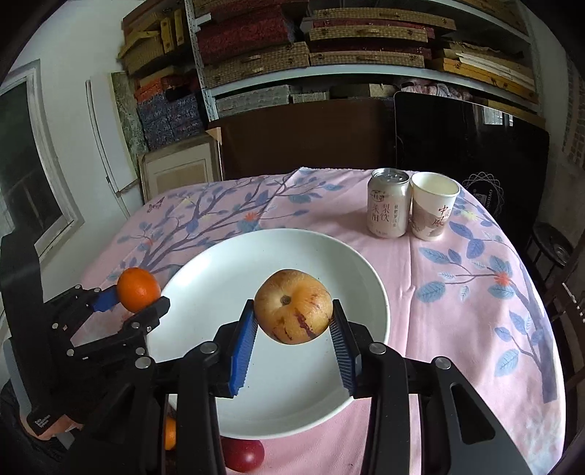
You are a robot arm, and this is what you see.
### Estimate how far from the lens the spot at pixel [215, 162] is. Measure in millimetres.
The spot at pixel [215, 162] has a depth from the camera of 1059 mm.

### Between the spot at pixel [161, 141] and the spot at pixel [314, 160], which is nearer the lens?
Looking at the spot at pixel [314, 160] and the spot at pixel [161, 141], what sits nearer the lens is the spot at pixel [314, 160].

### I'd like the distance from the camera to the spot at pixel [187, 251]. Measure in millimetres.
Looking through the camera, the spot at pixel [187, 251] is about 357 mm away.

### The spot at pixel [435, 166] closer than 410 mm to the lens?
no

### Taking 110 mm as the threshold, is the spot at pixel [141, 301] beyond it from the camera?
yes

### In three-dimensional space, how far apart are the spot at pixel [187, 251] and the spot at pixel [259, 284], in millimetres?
The 3D distance between the spot at pixel [187, 251] and the spot at pixel [259, 284] comes to 168 mm.

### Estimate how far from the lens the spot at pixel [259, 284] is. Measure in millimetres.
The spot at pixel [259, 284] has a depth from the camera of 272 mm.

